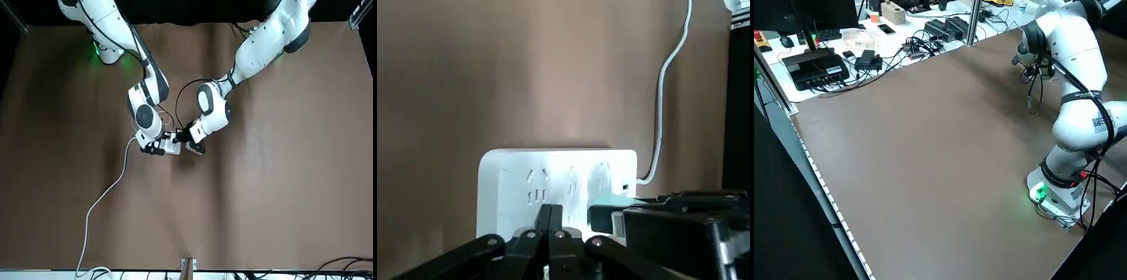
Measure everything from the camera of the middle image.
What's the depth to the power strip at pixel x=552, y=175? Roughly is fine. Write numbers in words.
One hundred sixty-four millimetres.
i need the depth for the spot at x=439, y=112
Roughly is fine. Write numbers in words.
One hundred thirty-three millimetres.
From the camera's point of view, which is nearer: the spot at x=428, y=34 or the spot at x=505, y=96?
The spot at x=428, y=34.
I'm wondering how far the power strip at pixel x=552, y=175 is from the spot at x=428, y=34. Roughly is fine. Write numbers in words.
One hundred sixteen millimetres.
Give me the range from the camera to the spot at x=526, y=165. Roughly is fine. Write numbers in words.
One hundred forty-seven millimetres.
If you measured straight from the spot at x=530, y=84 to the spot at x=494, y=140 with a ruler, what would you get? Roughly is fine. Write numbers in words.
Fifty-five millimetres.
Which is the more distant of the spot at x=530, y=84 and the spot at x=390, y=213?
The spot at x=530, y=84.
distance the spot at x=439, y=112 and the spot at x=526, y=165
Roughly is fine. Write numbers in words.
Sixty-one millimetres.
